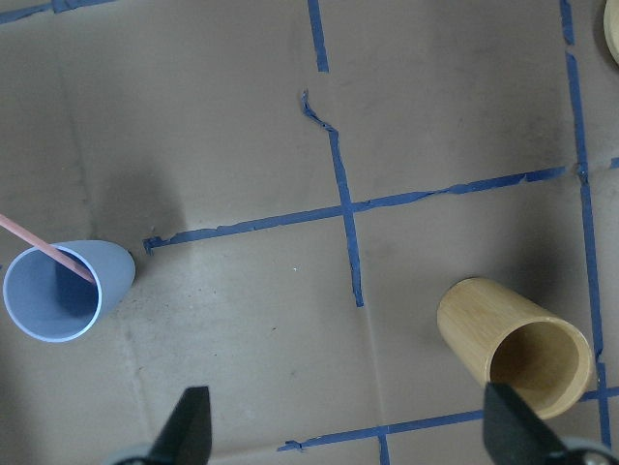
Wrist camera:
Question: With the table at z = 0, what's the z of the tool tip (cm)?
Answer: 29.4 centimetres

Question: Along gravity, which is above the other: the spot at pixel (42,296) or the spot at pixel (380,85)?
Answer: the spot at pixel (42,296)

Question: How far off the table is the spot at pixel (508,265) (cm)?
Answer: 0.0 centimetres

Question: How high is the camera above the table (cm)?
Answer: 44.5 centimetres

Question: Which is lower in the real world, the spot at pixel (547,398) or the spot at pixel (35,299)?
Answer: the spot at pixel (35,299)

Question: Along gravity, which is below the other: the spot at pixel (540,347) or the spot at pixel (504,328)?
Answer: the spot at pixel (540,347)

